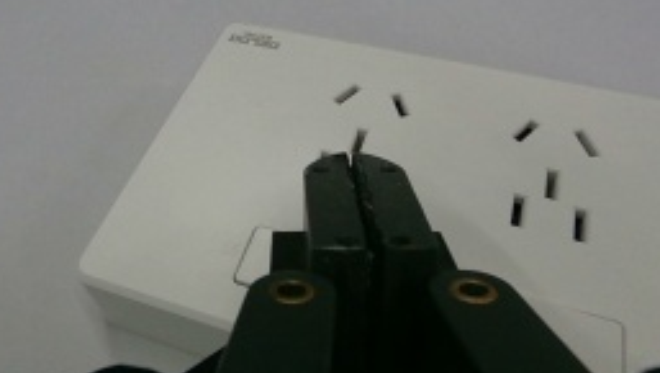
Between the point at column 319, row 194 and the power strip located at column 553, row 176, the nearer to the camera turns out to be the point at column 319, row 194.
